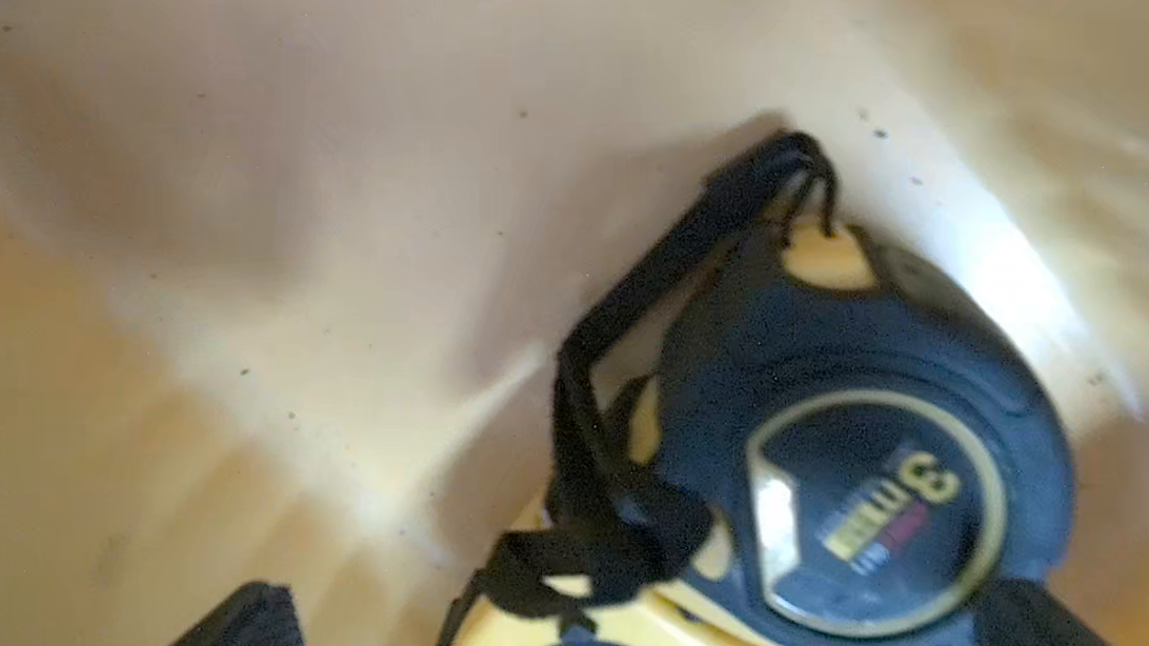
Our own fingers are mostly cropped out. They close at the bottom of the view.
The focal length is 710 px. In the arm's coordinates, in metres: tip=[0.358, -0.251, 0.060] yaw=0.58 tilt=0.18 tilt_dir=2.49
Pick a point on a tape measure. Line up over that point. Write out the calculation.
Tape measure: pixel (798, 490)
Going straight down, the gripper lands at: (621, 570)
Error right in the image ≈ 0.025 m
Error up in the image ≈ 0.015 m
Image right, in the arm's axes = (cos(yaw), sin(yaw)) = (cos(0.58), sin(0.58)) = (0.836, 0.548)
Image up, in the arm's axes = (-sin(yaw), cos(yaw)) = (-0.548, 0.836)
Move = error right × image right + error up × image up = 0.025 × (0.836, 0.548) + 0.015 × (-0.548, 0.836) = (0.013, 0.026) m
New position = tip + move = (0.358, -0.251) + (0.013, 0.026) = (0.371, -0.225) m
Length of the move = √(0.013² + 0.026²) = 0.029 m
Lined up already (within 0.02 m)? 0.029 ≥ 0.02, so no
